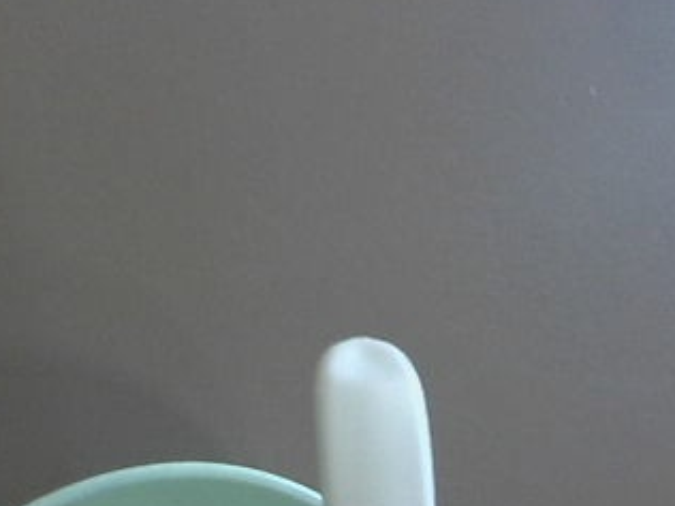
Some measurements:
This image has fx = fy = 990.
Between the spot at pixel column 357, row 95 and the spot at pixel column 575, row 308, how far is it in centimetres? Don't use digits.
ten centimetres
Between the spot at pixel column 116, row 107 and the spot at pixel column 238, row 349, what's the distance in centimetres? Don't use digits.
seven centimetres
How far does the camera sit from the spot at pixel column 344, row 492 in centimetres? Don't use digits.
fourteen centimetres
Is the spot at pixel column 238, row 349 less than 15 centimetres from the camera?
no
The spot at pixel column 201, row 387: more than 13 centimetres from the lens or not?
yes
